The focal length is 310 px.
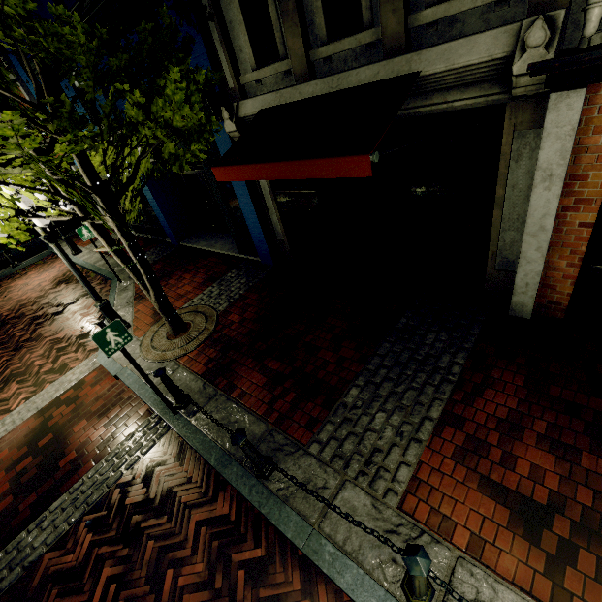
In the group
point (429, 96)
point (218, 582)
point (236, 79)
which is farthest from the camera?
point (236, 79)

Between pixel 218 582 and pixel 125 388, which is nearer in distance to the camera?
pixel 218 582

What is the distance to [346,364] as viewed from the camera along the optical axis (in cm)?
507

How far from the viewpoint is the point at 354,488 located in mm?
3591

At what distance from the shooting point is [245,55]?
5720 mm

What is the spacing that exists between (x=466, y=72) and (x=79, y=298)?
1166 cm

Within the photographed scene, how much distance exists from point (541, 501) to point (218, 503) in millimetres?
3604

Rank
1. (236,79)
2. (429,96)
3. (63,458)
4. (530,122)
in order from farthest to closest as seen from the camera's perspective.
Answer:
(236,79), (63,458), (429,96), (530,122)

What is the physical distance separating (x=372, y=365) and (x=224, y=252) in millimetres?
6573

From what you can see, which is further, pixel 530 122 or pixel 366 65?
pixel 366 65

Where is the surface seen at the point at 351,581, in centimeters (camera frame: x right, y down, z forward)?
(48, 267, 295)

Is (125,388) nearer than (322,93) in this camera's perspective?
No

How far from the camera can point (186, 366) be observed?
6020 millimetres

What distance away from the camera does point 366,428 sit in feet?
13.5

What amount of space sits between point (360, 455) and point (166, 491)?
2.72m

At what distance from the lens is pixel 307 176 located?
4.11 m

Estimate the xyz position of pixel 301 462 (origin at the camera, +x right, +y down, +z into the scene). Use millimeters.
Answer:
(-5, 2077, 3970)

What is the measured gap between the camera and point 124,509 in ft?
13.8

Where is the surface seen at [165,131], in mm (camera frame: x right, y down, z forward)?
(-1850, -2302, 4203)

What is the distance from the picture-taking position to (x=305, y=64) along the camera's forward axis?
4.94 metres

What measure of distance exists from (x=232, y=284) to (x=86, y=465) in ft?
15.4

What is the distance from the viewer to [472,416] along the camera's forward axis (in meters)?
3.93

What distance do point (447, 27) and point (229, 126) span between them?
4.05 metres
